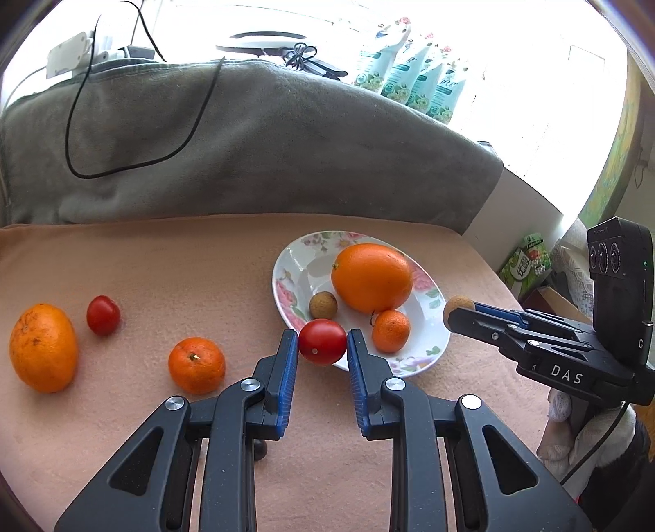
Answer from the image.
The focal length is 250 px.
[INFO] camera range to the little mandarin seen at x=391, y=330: 19.4 cm
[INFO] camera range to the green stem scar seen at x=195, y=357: 13.9 cm
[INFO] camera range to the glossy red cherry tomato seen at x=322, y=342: 11.5 cm
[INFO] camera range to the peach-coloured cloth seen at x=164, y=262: 21.9 cm
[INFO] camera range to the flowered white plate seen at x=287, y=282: 21.8 cm
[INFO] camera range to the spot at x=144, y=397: 12.9 cm
